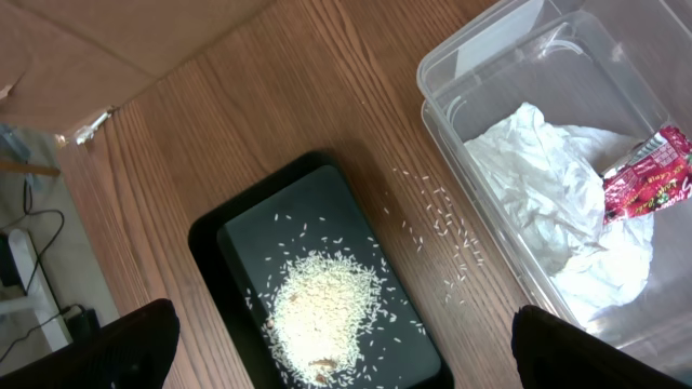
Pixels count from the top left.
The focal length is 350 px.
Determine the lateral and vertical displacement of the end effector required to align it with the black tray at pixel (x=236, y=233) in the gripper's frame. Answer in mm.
129 mm left and 148 mm down
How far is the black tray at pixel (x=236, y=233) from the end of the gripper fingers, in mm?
340 mm
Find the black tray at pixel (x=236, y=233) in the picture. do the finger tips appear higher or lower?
lower
